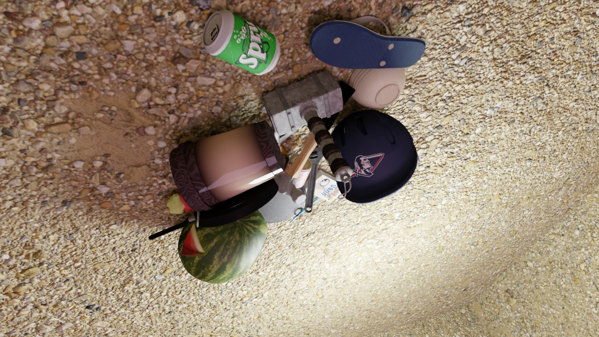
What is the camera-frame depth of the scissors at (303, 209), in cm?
139.8
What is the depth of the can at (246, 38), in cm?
84.3
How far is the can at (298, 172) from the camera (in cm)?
120.7
